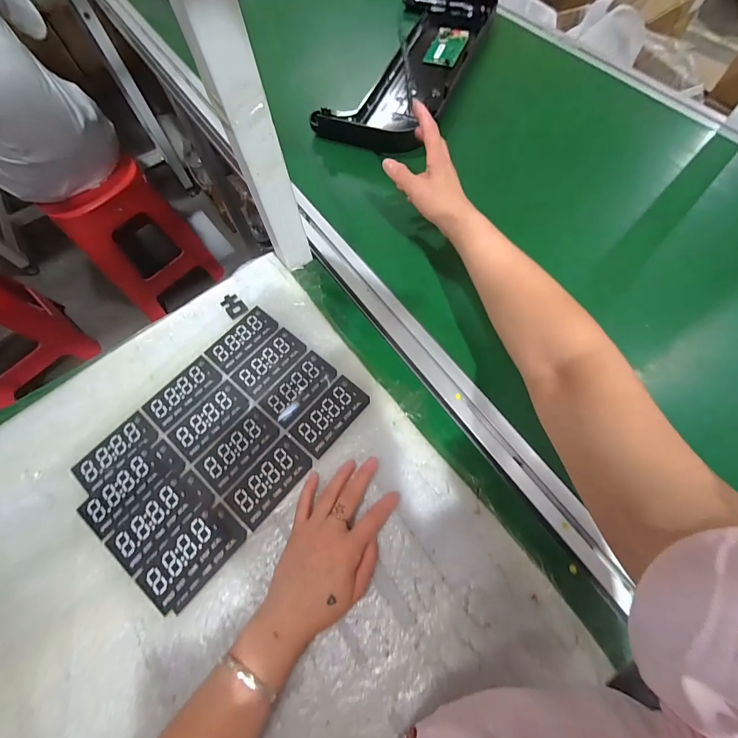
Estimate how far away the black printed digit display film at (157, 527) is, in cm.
37.1
